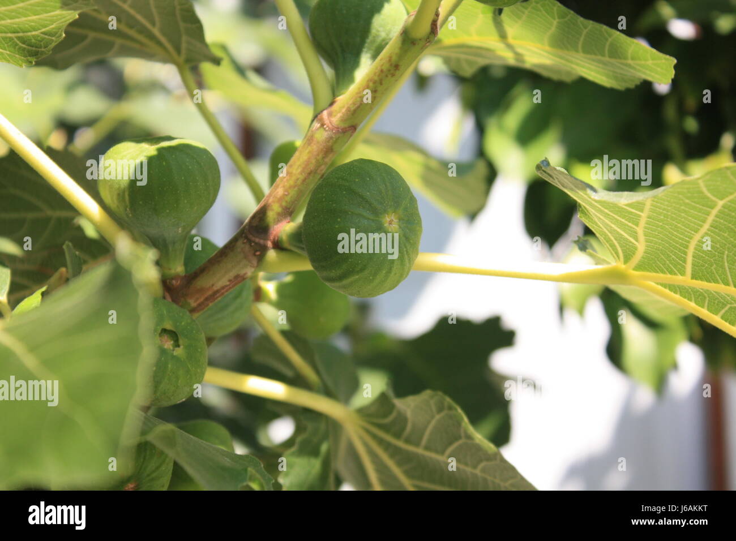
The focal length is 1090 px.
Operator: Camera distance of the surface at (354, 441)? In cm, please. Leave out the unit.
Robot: 41.8
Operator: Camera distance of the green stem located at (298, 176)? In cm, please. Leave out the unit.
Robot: 32.1
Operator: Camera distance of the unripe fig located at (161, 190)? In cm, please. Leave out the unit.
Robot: 31.9
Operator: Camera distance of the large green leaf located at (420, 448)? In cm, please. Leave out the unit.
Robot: 40.3
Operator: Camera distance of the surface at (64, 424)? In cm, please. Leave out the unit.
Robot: 23.0
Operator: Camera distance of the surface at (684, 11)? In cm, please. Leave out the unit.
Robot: 53.9
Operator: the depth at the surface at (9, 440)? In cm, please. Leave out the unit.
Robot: 23.0
